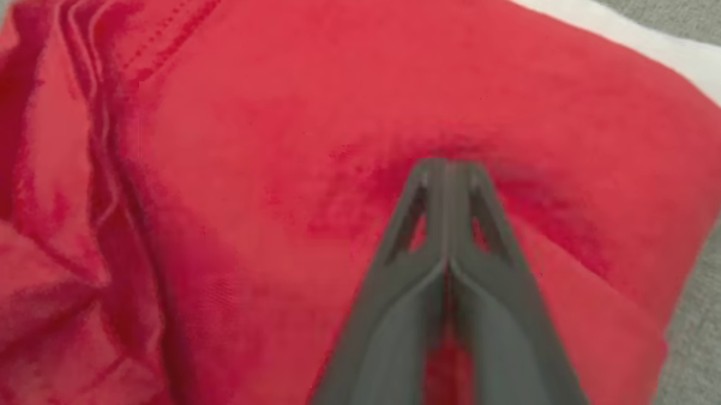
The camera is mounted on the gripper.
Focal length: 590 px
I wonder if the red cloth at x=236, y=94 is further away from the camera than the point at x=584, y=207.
yes

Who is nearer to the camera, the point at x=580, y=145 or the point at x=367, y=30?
point at x=580, y=145

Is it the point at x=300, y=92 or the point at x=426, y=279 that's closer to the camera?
point at x=426, y=279

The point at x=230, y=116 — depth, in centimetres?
12.6

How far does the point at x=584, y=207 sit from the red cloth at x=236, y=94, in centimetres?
7.5

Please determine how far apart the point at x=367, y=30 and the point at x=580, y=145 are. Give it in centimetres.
5.3

